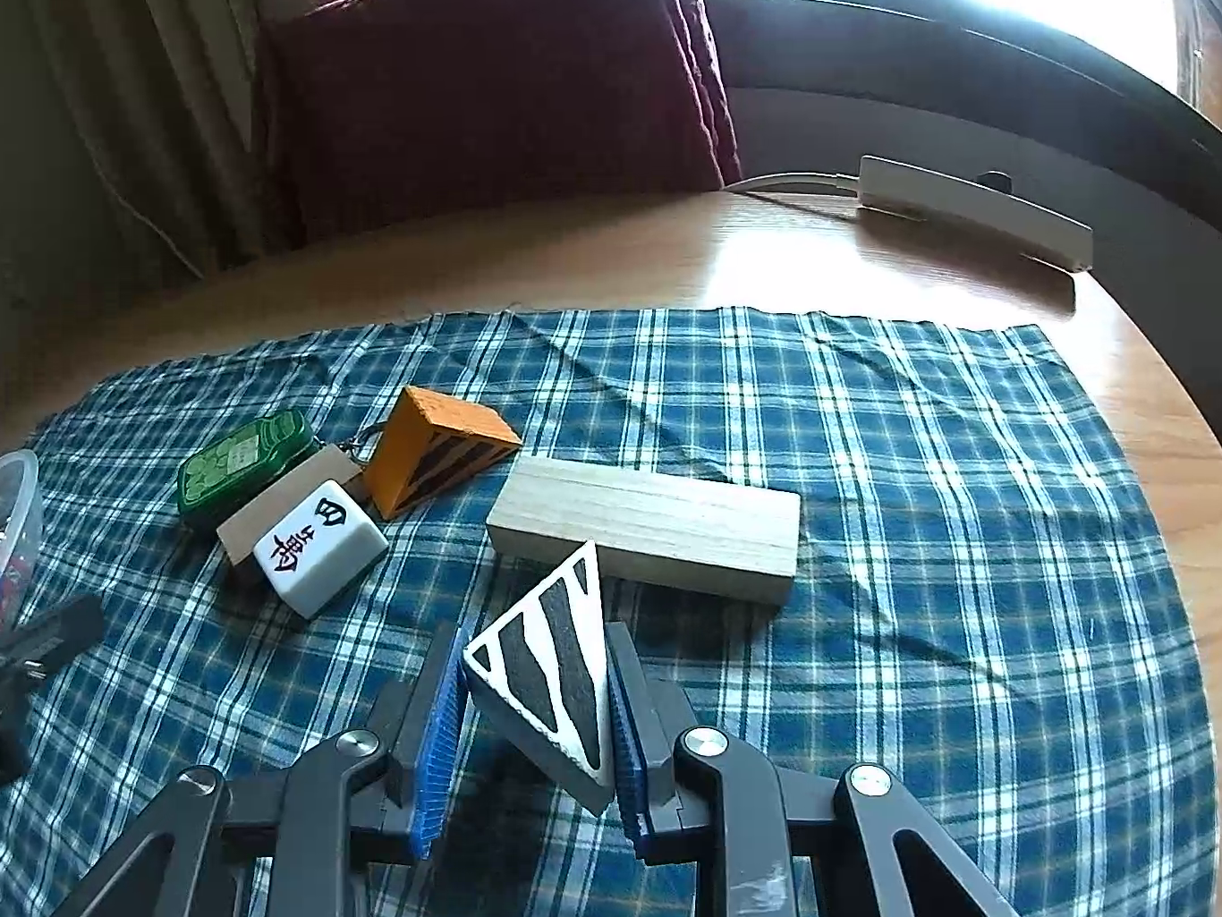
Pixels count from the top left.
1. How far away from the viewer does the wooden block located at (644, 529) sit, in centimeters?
About 15.1 centimeters from the camera.
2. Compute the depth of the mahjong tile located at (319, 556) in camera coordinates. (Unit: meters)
Close to 0.163 meters.
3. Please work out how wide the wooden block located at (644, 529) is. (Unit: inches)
1.3 inches
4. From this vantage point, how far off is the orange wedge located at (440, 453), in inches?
About 7.4 inches.
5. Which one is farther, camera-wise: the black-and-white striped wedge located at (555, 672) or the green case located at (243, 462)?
The green case is farther.
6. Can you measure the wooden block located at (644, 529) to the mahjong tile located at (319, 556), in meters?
Straight line: 0.099 meters.
